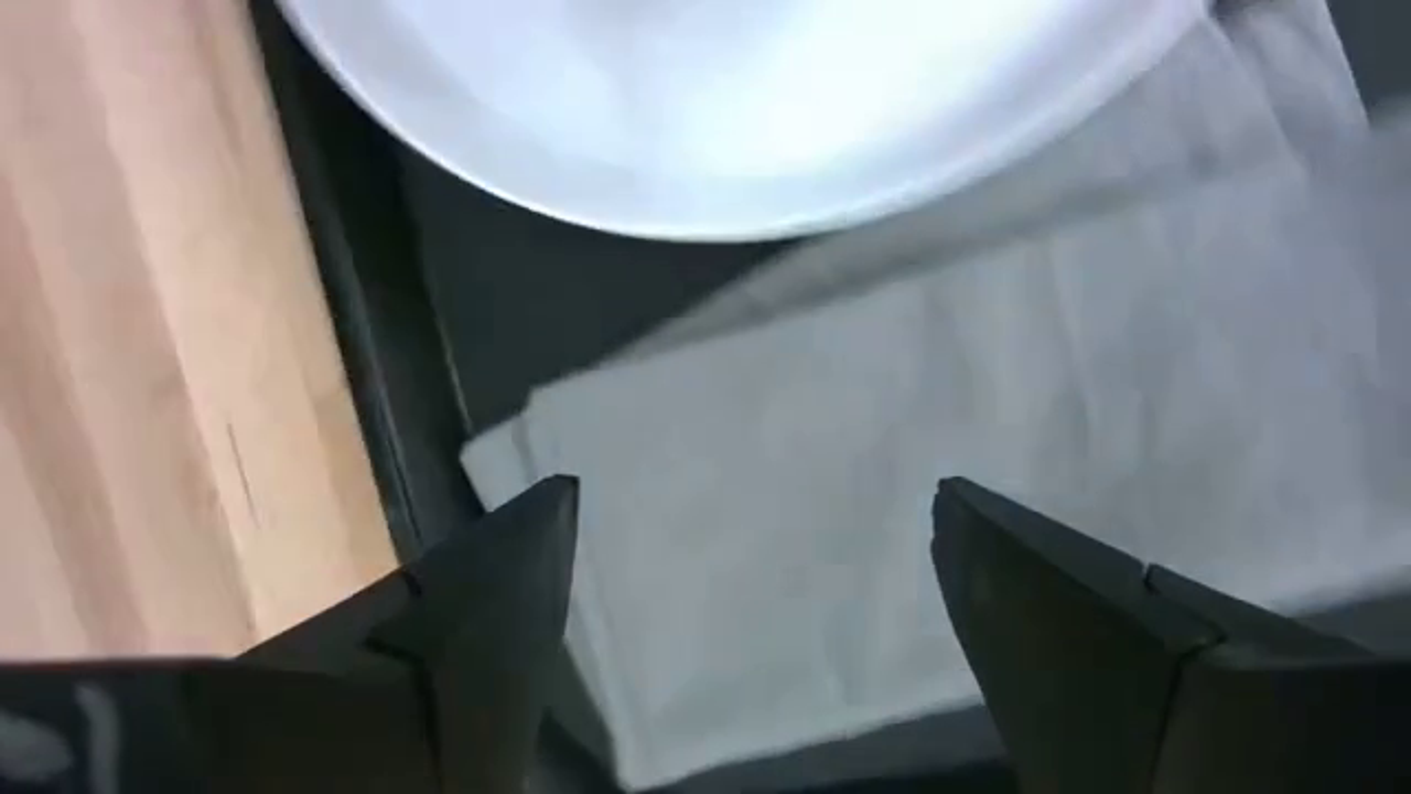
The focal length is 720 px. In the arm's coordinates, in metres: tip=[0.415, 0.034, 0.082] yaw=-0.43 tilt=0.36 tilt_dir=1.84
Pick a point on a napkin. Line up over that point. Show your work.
Napkin: pixel (882, 420)
Spot straight below the gripper: (817, 443)
Error right in the image ≈ 0.017 m
Error up in the image ≈ 0.007 m
Image right, in the arm's axes = (cos(yaw), sin(yaw)) = (cos(-0.43), sin(-0.43)) = (0.909, -0.417)
Image up, in the arm's axes = (-sin(yaw), cos(yaw)) = (0.417, 0.909)
Move = error right × image right + error up × image up = 0.017 × (0.909, -0.417) + 0.007 × (0.417, 0.909) = (0.018, -0.001) m
Goal = tip + move = (0.415, 0.034) + (0.018, -0.001) = (0.433, 0.033) m
Length of the move = √(0.018² + (-0.001)²) = 0.018 m
Lined up before moving (within 0.02 m)? 0.018 < 0.02, so yes
